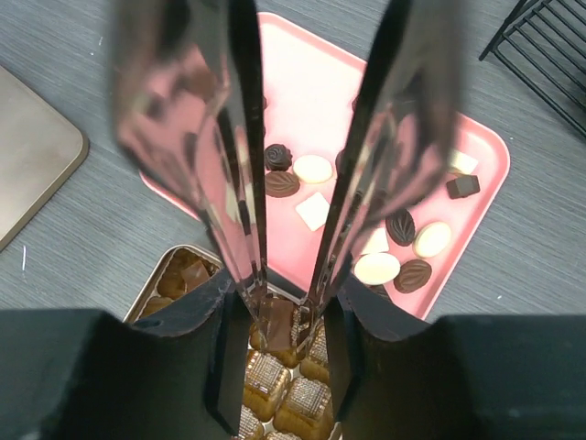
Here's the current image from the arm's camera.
camera-to-surface at (86, 118) distance ... 37.3 cm
the surface at (58, 142) depth (from camera) ... 36.8 cm
camera depth of the surface at (39, 35) ... 39.6 cm
the surface at (73, 286) distance to camera ... 33.8 cm
farther one between the surface at (168, 163) and the surface at (70, 118) ... the surface at (70, 118)
